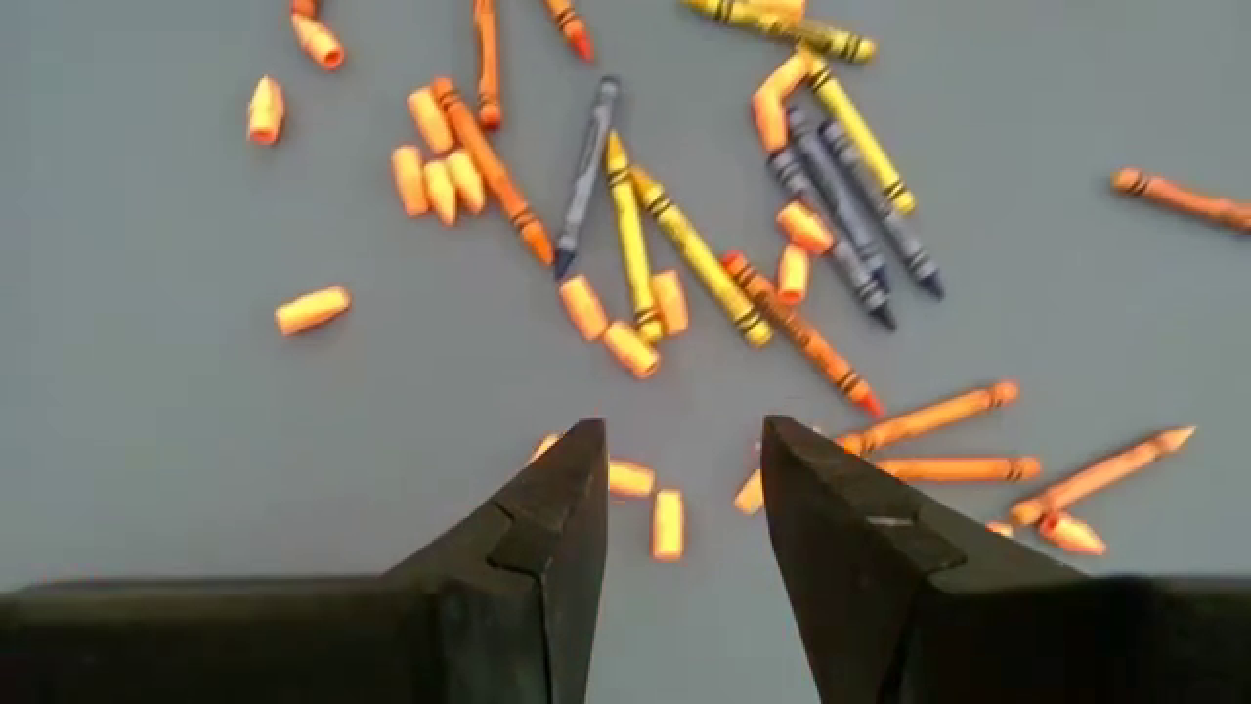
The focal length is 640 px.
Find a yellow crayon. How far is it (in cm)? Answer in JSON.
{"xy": [700, 261], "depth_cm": 26.4}
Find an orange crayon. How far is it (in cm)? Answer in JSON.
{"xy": [462, 120], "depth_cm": 26.2}
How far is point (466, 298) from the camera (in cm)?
25.7
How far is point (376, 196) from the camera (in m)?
0.261
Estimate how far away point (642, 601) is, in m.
0.243
